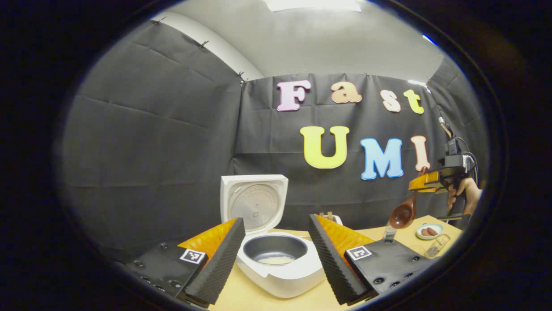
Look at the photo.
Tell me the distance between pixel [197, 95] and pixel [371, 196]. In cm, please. 142.3 cm.
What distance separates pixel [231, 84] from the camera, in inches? 45.4 in.
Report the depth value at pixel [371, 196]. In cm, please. 77.2 cm.
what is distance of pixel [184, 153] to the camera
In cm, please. 74.3 cm.
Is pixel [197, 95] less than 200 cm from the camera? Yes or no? Yes.
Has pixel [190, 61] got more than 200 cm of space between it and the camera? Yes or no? No.
